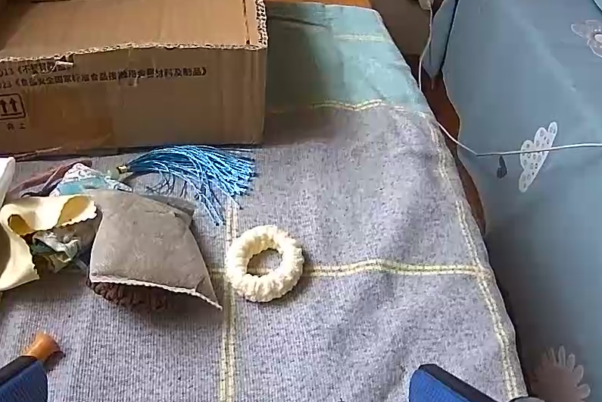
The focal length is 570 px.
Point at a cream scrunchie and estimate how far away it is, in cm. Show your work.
Position in the image: (280, 281)
Opposite edges: (230, 280), (299, 246)
Size in pixels = sqrt((299 - 230)**2 + (280 - 246)**2) = 77 px
Physical size ~ 4.3 cm
Depth = focal length * physical size / size in pixels = 570 * 4.3 / 77 = 31.8 cm
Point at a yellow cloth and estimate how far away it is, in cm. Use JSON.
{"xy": [7, 266], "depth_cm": 29.1}
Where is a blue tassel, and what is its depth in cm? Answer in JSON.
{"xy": [213, 174], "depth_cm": 36.1}
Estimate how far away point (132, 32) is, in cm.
46.7
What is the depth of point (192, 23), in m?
0.481
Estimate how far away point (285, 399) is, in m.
0.256
